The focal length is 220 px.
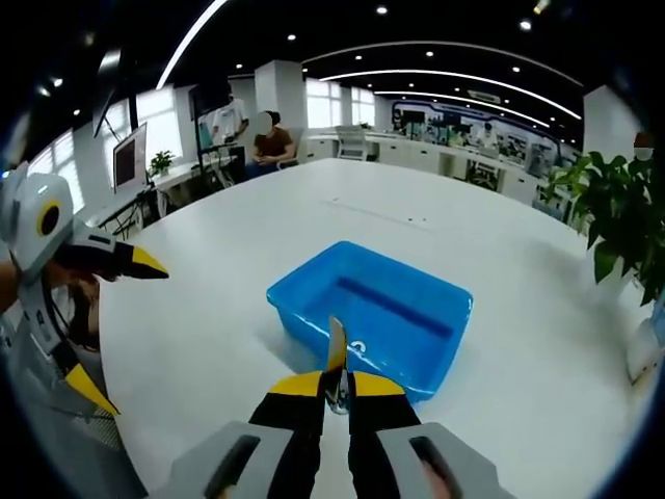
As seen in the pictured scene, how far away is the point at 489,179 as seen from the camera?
313.5 centimetres

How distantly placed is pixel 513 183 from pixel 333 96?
462.4 centimetres

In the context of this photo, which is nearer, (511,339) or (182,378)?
(182,378)

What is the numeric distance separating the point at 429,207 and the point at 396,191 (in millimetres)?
129

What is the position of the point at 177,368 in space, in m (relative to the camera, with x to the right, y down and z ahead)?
(-0.177, 0.118, 0.176)

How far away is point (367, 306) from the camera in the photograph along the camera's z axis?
250mm

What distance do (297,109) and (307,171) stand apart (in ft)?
12.020

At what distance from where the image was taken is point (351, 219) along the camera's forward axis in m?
0.444

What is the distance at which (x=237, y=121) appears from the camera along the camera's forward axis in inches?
76.79

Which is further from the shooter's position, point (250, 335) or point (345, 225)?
point (345, 225)

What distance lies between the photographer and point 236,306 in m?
0.258

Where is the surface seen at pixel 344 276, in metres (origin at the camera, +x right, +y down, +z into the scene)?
(0.011, 0.016, 0.277)

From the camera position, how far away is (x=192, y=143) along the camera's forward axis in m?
2.956

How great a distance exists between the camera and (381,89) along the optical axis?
14.758ft

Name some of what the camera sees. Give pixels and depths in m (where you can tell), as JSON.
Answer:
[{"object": "small pale ring", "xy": [360, 346]}, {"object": "container", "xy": [395, 311], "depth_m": 0.240}, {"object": "tweezers", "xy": [337, 352], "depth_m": 0.087}]

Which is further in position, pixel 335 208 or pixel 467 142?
pixel 467 142

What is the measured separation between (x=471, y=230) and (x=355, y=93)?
19.711 feet

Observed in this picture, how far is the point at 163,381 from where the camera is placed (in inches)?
6.29
